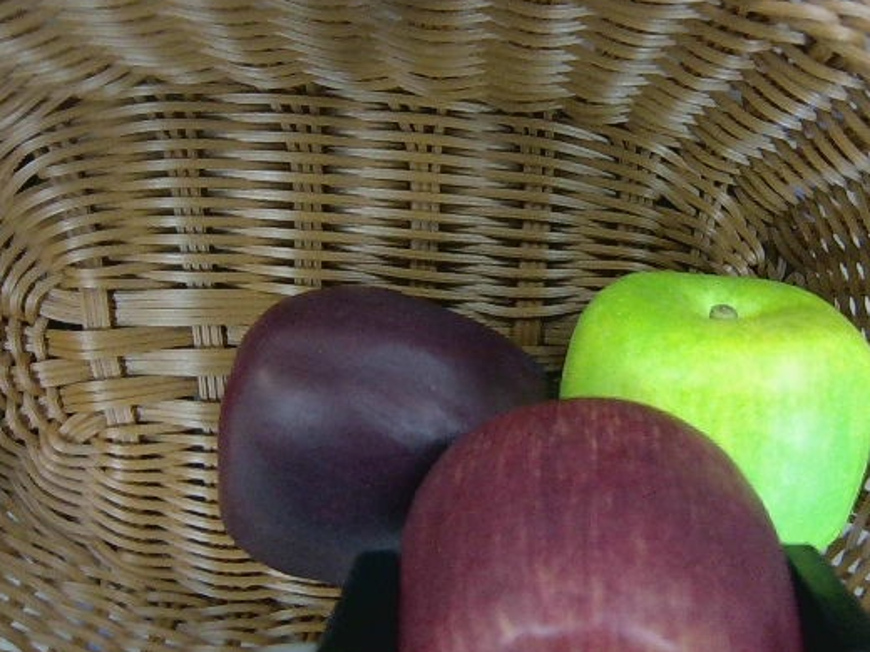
Give me the side offset to the green apple at <750, 358>, measured from the fingertips. Give it in cm. Digits only. Positive means left. -> -4.0
remaining fingertip advance to the green apple at <750, 358>? Give it in cm. Digits only. -> 2.4
Quick one: depth of the maroon apple at <591, 557>? Give it in cm. Digits only. -> 12.2
